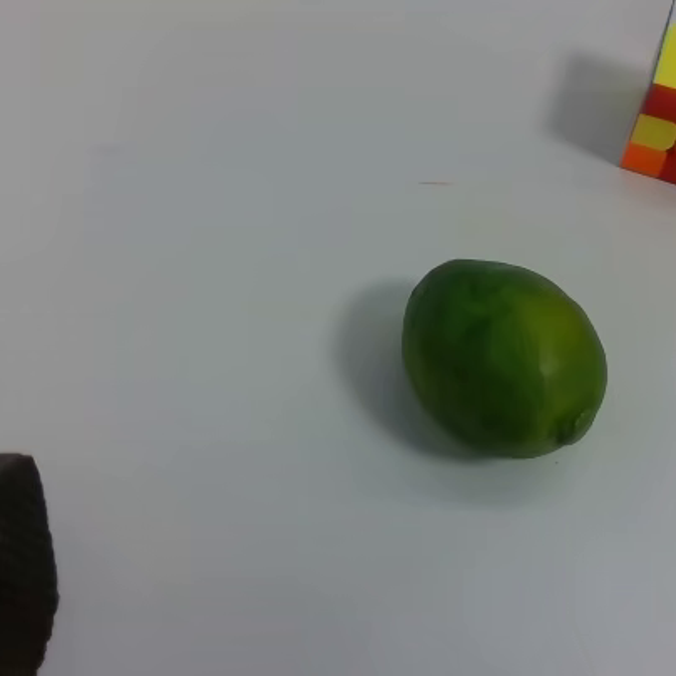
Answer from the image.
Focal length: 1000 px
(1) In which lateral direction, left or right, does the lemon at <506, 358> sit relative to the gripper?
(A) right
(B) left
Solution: (A)
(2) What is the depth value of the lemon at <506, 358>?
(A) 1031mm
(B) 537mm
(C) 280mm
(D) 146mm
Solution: (C)
